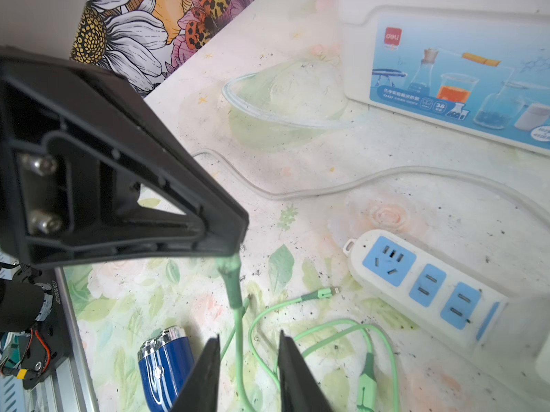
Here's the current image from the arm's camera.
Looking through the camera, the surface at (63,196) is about 0.079 meters away.
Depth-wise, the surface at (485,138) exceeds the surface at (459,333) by 0.096 meters.
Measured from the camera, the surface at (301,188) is 0.313 meters away.
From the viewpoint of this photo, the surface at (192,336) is 0.256 meters away.
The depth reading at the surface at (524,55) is 0.215 meters.
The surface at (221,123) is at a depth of 0.407 meters.
